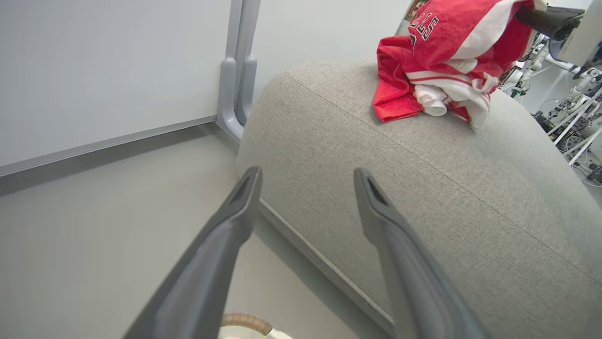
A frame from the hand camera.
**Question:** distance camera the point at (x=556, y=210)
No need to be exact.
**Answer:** around 24 centimeters

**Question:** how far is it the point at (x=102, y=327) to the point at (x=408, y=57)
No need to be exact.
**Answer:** around 56 centimeters

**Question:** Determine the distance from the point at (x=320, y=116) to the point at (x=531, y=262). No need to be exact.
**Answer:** around 28 centimeters

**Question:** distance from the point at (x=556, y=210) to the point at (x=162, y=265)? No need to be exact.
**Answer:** around 55 centimeters

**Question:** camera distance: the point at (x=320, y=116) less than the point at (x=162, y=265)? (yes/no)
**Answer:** yes

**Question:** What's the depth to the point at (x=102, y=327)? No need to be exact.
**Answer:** around 30 centimeters

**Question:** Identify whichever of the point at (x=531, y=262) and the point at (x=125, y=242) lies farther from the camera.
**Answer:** the point at (x=125, y=242)

